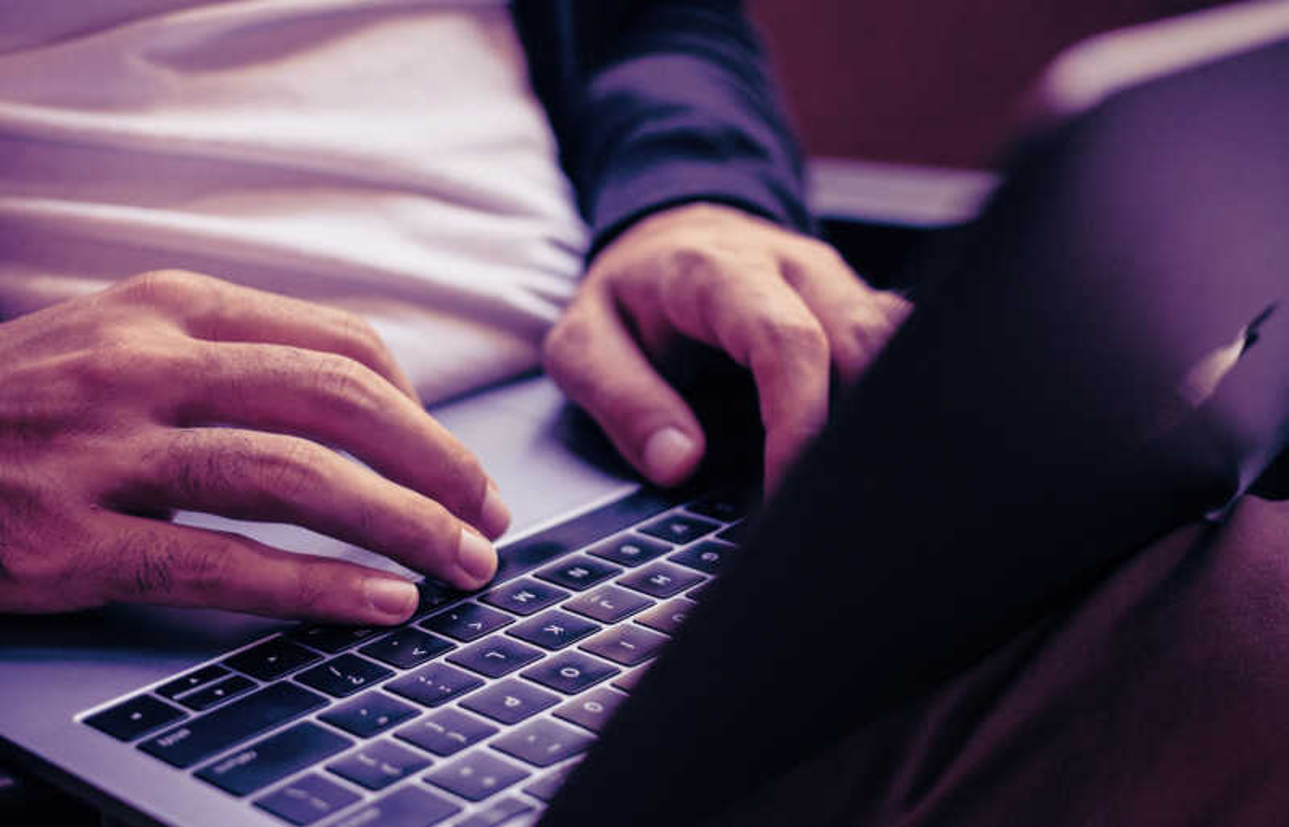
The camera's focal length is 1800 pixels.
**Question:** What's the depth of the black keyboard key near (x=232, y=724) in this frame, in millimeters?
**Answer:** 374 mm or so.

